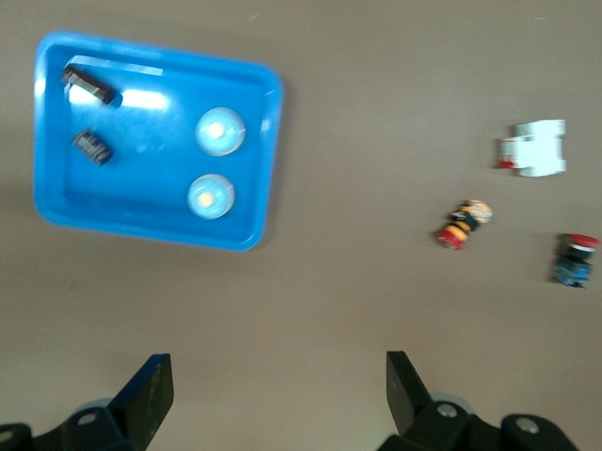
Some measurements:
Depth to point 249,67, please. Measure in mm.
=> About 489 mm
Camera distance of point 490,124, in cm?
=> About 54.0 cm
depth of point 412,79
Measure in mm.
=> About 526 mm
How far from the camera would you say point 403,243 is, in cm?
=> About 57.5 cm
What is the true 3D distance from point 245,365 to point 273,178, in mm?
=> About 316 mm
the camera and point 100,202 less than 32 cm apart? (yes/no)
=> No
